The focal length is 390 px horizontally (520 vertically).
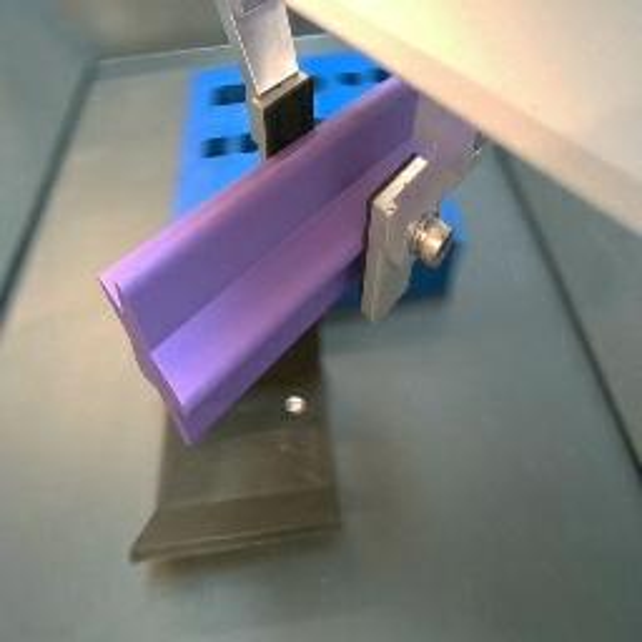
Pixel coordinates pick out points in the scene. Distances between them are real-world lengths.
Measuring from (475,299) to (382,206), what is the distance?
0.248m

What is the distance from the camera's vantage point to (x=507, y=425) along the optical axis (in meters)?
0.281

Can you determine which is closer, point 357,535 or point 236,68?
point 357,535

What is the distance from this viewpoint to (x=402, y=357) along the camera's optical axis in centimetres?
31.0

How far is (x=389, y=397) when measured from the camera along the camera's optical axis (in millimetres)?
295

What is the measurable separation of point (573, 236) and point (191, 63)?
0.485m

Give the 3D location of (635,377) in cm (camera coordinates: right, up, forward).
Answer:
(22.5, -3.0, 27.0)

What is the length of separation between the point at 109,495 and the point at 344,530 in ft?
0.537

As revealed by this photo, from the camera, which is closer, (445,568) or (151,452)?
(445,568)

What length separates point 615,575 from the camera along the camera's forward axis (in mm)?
235

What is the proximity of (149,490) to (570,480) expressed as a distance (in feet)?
0.943

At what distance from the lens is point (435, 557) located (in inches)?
9.59

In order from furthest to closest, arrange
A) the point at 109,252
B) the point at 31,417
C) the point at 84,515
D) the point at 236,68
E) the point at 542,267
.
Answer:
the point at 236,68, the point at 109,252, the point at 542,267, the point at 31,417, the point at 84,515

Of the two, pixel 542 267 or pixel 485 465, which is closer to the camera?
pixel 485 465

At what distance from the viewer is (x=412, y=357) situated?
0.309 m

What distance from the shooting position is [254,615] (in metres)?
0.233

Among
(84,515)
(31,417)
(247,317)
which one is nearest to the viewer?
(247,317)

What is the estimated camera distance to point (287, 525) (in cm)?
22.2

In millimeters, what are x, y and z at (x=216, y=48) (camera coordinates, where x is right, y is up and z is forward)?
(-137, 288, 548)

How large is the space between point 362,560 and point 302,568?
38mm

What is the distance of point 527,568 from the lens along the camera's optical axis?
0.783 feet

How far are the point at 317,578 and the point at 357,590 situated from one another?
2.5 cm

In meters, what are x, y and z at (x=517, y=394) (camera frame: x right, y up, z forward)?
(0.153, -0.042, 0.291)
